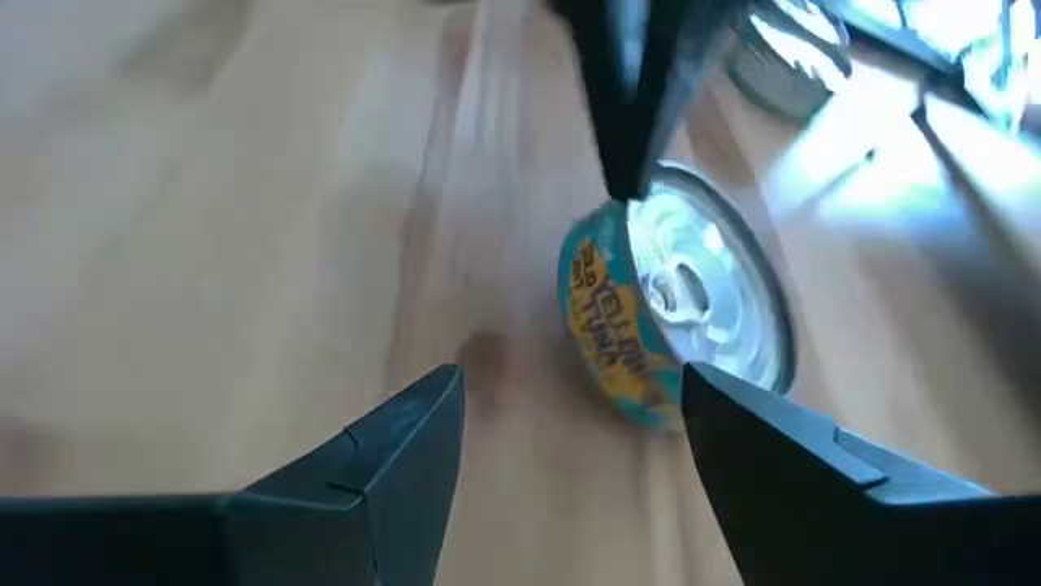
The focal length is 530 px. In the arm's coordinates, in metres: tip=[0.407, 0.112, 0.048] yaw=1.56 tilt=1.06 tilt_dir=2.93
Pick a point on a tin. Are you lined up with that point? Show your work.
Tin: pixel (662, 327)
Spot straight below the gripper: (497, 477)
Gap right in the image ≈ 0.032 m
Gap up in the image ≈ 0.029 m
Image right, in the arm's axes = (cos(yaw), sin(yaw)) = (cos(1.56), sin(1.56)) = (0.011, 1.000)
Image up, in the arm's axes = (-sin(yaw), cos(yaw)) = (-1.000, 0.011)
Move = gap right × image right + gap up × image up = 0.032 × (0.011, 1.000) + 0.029 × (-1.000, 0.011) = (-0.029, 0.032) m
Goal = tip + move = (0.407, 0.112) + (-0.029, 0.032) = (0.378, 0.144) m
Distance to move = √((-0.029)² + 0.032²) = 0.043 m
Lined up (within 0.02 m)? 0.043 ≥ 0.02, so no
